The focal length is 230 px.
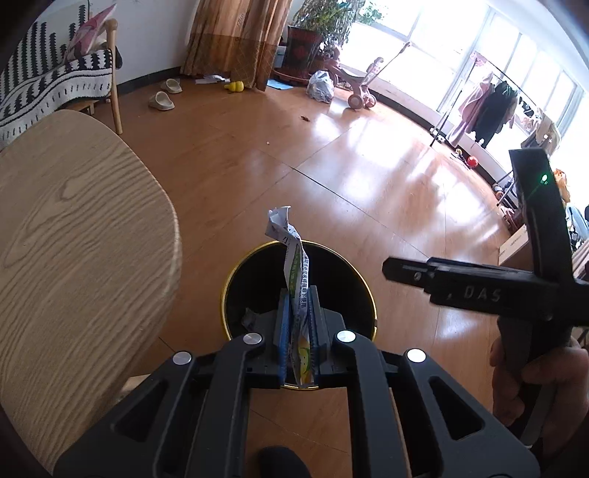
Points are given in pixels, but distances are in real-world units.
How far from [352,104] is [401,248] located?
1582 millimetres

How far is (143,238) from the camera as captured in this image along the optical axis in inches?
4.71

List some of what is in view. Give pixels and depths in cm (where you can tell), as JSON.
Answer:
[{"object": "round light-wood table", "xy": [74, 228]}, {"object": "printed white wrapper", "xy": [295, 265], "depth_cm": 12.7}]

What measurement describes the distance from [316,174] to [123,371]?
0.975 m

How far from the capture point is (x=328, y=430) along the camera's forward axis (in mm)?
398

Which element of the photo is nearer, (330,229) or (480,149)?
(330,229)

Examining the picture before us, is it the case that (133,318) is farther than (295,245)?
No

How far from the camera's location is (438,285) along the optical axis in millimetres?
111

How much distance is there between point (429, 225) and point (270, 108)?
1.189m

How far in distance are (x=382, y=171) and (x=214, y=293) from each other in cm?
107.9

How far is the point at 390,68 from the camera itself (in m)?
2.066

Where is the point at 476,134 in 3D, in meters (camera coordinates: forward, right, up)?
(1.506, 1.777, 1.021)

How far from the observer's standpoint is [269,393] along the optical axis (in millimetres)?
432

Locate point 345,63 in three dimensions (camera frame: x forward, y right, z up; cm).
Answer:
(214.0, 62.0, 216.5)

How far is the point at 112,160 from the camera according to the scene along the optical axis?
0.487ft

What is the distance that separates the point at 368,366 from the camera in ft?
0.200

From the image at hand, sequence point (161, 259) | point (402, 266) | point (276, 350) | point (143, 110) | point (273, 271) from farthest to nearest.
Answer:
point (143, 110) > point (273, 271) > point (402, 266) > point (161, 259) > point (276, 350)

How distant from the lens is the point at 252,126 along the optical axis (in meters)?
1.095
